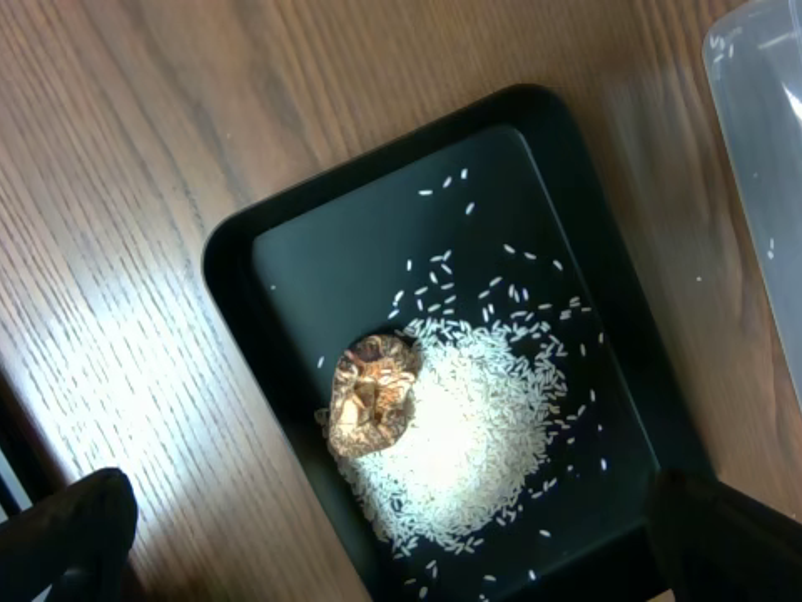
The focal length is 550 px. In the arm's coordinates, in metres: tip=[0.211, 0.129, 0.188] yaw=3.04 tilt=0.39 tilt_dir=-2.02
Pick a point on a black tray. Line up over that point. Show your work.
Black tray: at (308, 253)
Going straight down, the gripper lands at: (338, 331)
Gap right in the image ≈ -0.016 m
Gap up in the image ≈ 0.041 m
Image right, in the arm's axes = (cos(yaw), sin(yaw)) = (cos(3.04), sin(3.04)) = (-0.995, 0.101)
Image up, in the arm's axes = (-sin(yaw), cos(yaw)) = (-0.101, -0.995)
Move = gap right × image right + gap up × image up = -0.016 × (-0.995, 0.101) + 0.041 × (-0.101, -0.995) = (0.012, -0.042) m
New position = tip + move = (0.211, 0.129) + (0.012, -0.042) = (0.223, 0.087) m
Length of the move = √(0.012² + (-0.042)²) = 0.044 m
Lined up already (within 0.02 m)? 0.044 ≥ 0.02, so no
